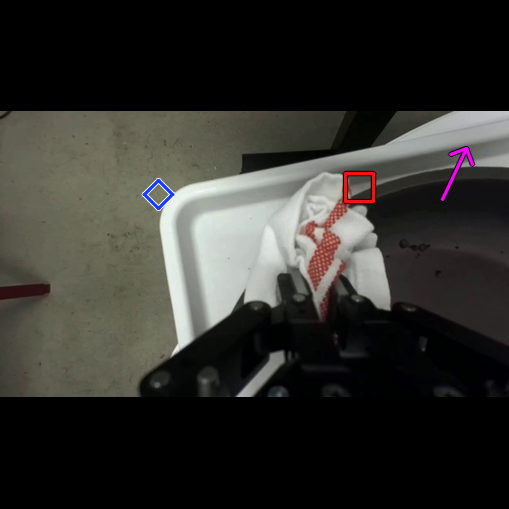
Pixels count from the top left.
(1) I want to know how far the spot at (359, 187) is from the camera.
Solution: 23.1 cm
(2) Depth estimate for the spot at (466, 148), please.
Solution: 21.6 cm
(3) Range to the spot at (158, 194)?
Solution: 104.5 cm
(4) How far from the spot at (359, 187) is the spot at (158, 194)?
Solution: 93.1 cm
